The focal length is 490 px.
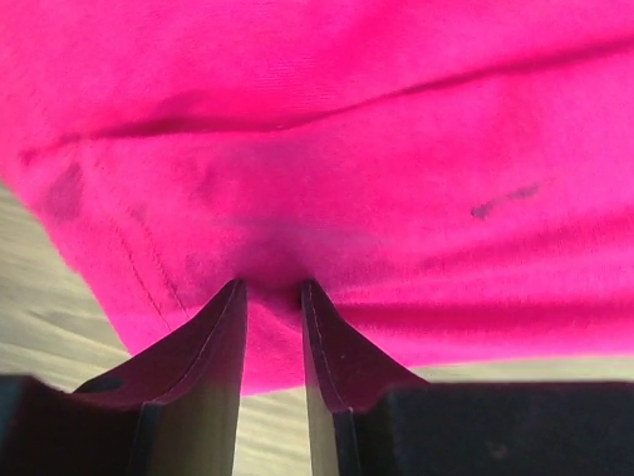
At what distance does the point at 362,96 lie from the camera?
116 mm

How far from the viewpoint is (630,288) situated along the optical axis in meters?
0.136

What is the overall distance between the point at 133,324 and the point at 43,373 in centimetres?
7.6

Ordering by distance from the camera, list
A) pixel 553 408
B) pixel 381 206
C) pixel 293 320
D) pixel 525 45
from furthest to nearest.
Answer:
pixel 293 320, pixel 381 206, pixel 525 45, pixel 553 408

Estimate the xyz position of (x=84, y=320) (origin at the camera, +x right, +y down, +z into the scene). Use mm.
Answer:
(-85, 30, 176)

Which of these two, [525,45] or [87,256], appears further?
[87,256]

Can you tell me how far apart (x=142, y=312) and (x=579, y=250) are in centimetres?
12.8

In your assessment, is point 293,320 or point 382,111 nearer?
point 382,111

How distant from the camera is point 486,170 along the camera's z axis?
121mm

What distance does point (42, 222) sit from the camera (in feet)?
0.473

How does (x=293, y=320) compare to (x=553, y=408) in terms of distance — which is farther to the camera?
(x=293, y=320)

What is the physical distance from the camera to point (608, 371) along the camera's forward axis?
0.158m

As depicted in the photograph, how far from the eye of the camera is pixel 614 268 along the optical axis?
0.132 meters

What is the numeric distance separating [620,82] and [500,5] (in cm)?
3.3

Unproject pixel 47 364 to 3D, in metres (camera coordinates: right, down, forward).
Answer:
(-0.112, 0.053, 0.198)

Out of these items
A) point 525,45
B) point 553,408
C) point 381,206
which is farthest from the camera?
point 381,206

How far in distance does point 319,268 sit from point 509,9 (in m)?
0.079

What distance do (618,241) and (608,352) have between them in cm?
3.8

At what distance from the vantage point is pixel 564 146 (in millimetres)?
117

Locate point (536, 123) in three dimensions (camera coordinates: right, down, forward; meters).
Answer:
(0.050, -0.026, 0.115)

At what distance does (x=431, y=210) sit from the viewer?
0.127 m

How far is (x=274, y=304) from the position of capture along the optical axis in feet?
0.498

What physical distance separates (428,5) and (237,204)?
6.6 cm
